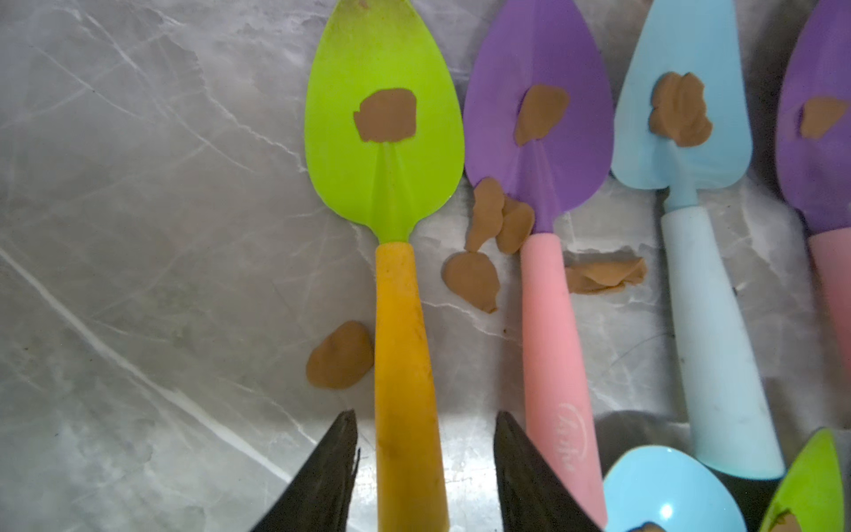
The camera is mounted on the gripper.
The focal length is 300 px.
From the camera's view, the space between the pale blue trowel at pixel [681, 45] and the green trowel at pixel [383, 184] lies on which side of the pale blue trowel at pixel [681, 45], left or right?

left

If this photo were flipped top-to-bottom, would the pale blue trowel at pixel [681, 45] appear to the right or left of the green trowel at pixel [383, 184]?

right

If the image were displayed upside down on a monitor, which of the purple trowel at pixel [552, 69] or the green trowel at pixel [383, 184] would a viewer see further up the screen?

the green trowel

